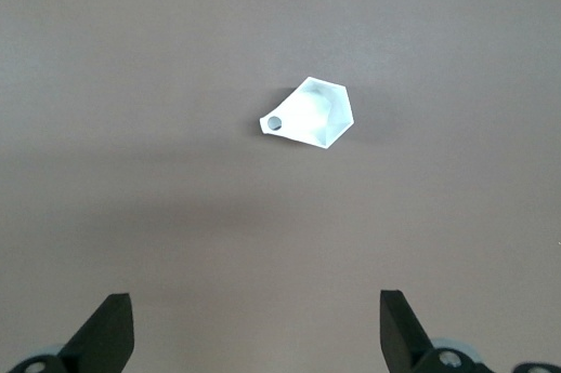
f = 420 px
[request] How far does the TCP still need to travel forward to reach the level of the cup?
[reply] Roughly 39.1 cm.
[request] From the wrist camera, does the cup show up left or right of the gripper?
[reply] For the cup, it's right.
[request] Looking at the wrist camera feed, what's the up/down separation between the cup and the gripper's pointing line?
[reply] Move 5.9 cm up.
